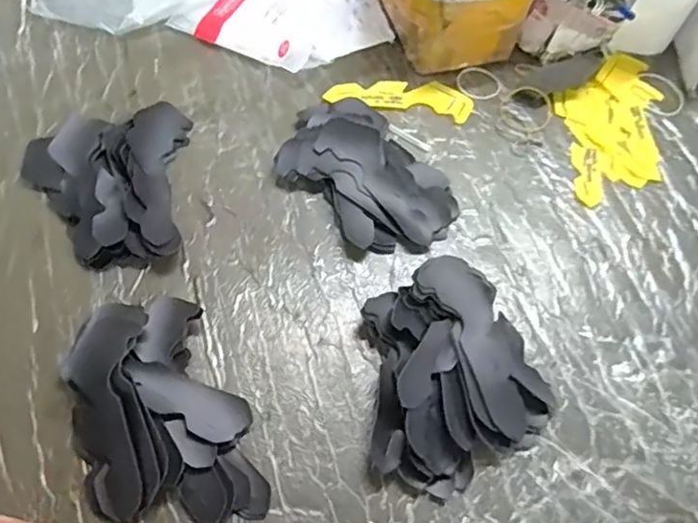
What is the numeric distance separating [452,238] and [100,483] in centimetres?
35.1

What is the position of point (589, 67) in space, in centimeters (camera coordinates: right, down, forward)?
(24.9, -20.2, 65.9)

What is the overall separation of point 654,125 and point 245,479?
52.1 centimetres

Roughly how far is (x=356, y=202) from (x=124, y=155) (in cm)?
21.5

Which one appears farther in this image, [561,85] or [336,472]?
[561,85]

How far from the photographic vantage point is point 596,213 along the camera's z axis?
57.8 cm

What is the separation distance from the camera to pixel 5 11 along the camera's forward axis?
64.0 centimetres

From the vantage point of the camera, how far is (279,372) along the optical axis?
0.476 metres

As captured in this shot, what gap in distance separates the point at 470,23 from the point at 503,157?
13.3 cm

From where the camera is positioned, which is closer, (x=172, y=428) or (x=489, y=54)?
(x=172, y=428)

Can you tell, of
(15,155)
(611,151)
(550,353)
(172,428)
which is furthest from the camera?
(611,151)

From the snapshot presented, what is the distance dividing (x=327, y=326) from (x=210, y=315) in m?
0.098

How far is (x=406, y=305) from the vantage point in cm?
49.4

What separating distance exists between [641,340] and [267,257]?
320mm

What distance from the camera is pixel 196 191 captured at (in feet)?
1.816

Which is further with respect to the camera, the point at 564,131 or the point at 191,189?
the point at 564,131

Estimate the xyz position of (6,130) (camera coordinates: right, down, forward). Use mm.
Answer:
(-330, -126, 561)

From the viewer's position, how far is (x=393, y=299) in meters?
0.499

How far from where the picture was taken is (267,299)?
1.664 feet

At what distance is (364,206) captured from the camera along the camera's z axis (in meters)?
0.551

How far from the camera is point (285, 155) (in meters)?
0.568

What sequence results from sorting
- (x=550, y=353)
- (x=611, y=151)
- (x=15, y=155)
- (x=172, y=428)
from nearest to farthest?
(x=172, y=428), (x=550, y=353), (x=15, y=155), (x=611, y=151)

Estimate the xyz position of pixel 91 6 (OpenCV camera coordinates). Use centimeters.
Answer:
(-28.8, -28.4, 66.2)
